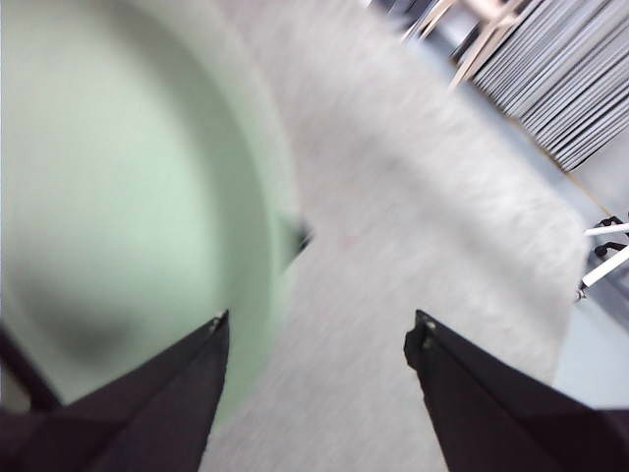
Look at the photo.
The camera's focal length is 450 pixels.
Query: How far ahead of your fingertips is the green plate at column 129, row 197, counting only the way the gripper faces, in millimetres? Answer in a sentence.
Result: I'd say 98 millimeters.
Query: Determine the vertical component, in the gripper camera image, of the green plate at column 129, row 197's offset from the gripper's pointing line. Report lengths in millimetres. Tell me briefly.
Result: About 15 millimeters up.
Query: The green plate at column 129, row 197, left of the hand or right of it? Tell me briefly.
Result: Left, I think.
